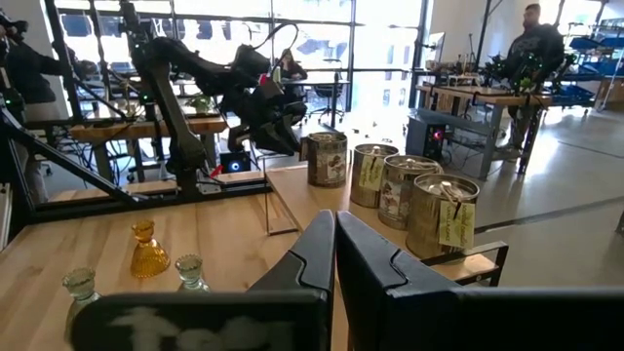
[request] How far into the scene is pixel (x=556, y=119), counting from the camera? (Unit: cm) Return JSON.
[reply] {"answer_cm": 519.4}
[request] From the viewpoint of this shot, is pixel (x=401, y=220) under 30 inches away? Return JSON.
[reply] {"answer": true}
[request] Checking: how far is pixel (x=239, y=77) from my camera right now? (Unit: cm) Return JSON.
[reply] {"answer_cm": 61.8}
